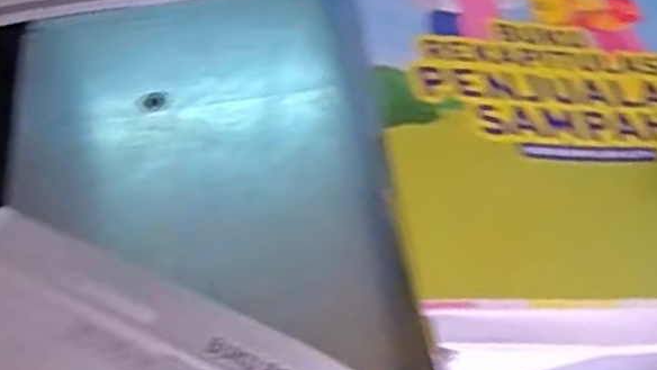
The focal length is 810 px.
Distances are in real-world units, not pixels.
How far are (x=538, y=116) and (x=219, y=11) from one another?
0.27m

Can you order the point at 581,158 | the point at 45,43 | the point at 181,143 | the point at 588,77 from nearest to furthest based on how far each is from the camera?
the point at 581,158
the point at 588,77
the point at 181,143
the point at 45,43

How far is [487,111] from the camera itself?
400 mm

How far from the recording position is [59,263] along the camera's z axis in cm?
44.7

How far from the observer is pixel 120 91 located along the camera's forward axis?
0.54 m

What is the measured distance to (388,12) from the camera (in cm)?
43.5

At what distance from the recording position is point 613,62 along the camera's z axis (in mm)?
445

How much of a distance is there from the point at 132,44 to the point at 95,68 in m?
0.03

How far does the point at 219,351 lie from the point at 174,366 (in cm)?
2.1

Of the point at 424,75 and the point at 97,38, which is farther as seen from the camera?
the point at 97,38

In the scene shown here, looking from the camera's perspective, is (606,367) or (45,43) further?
(45,43)

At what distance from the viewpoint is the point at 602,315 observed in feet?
1.07

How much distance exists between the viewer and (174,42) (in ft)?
1.85

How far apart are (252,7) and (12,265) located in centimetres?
23.3

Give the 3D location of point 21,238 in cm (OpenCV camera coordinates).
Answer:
(-15.5, 2.7, 46.2)

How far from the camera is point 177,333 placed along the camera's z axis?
41.9cm

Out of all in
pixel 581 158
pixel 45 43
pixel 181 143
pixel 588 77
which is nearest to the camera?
pixel 581 158

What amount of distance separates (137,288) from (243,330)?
61 mm

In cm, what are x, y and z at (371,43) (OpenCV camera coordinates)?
(2.3, -7.3, 41.6)

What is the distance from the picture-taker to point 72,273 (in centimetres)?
44.2

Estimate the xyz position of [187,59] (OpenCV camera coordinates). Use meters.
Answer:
(-0.089, -0.083, 0.555)

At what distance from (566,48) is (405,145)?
135mm
